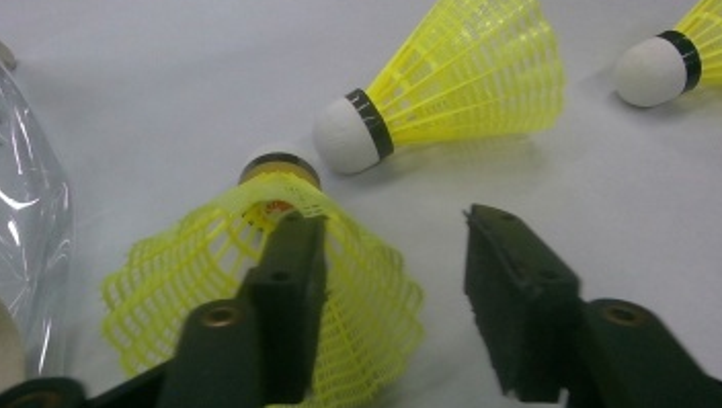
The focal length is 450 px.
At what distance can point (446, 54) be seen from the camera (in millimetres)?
145

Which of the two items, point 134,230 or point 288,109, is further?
point 288,109

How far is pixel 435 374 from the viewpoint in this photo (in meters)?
0.12

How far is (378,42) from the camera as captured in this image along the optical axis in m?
0.23

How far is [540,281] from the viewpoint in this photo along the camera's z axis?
6.8 centimetres

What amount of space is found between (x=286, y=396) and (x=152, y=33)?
23.5cm

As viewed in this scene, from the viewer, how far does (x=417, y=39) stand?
152mm

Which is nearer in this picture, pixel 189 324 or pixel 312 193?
pixel 189 324

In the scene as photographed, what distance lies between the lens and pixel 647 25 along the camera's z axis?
0.24m

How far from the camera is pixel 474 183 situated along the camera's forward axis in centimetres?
16.2

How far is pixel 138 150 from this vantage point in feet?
0.58

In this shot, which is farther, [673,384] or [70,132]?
[70,132]

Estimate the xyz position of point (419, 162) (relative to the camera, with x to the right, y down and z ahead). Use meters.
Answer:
(0.022, -0.015, 0.170)

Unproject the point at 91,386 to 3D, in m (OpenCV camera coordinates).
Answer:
(-0.070, 0.047, 0.111)

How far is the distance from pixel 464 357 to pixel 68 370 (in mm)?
107

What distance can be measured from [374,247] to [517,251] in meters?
0.03

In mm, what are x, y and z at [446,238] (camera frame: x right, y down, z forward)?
(28, 11, 146)

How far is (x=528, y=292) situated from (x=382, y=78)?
10.5 cm

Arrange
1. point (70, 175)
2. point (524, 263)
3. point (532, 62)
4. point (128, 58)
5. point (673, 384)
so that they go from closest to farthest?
point (673, 384), point (524, 263), point (532, 62), point (70, 175), point (128, 58)

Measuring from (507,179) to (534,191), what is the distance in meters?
0.01

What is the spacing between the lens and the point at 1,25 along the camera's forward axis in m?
0.25

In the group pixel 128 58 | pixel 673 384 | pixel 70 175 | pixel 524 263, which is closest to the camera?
pixel 673 384
